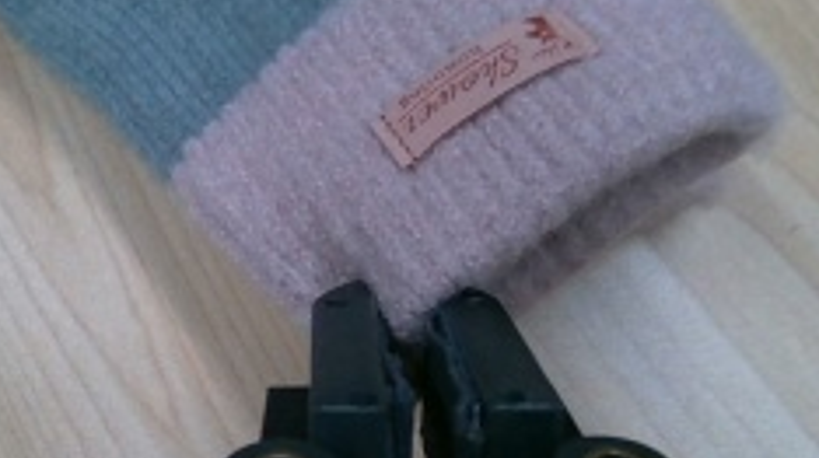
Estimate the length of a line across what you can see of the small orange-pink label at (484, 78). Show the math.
Actual span ≈ 3.2 cm
Opposite edges: (382, 142), (572, 24)
Span in the image = √((572 − 382)² + (142 − 24)²) = 224 px
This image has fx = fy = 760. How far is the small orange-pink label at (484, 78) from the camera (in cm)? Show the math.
Depth = focal length × actual span / span in the image = 760 × 3.2 / 224 = 10.9 cm
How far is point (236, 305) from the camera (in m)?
0.140
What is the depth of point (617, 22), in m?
0.111
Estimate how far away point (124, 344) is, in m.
0.139
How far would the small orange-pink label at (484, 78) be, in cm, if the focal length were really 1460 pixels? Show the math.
Depth = focal length × actual span / span in the image = 1460 × 3.2 / 224 = 20.9 cm
